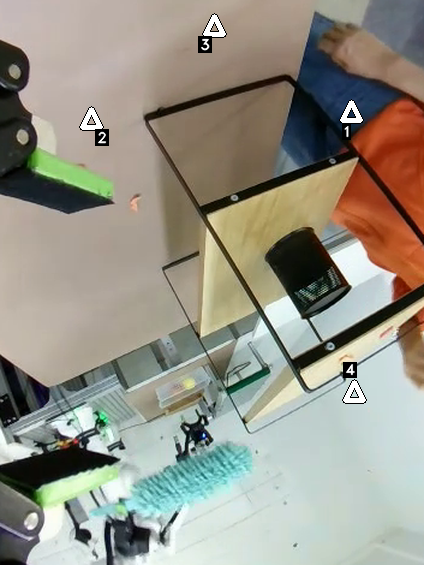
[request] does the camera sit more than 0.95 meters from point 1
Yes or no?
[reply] No.
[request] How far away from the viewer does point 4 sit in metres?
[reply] 2.70
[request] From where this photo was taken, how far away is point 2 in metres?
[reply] 0.46
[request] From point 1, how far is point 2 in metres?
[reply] 0.42
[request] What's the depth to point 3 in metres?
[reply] 0.42
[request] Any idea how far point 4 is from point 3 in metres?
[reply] 2.66
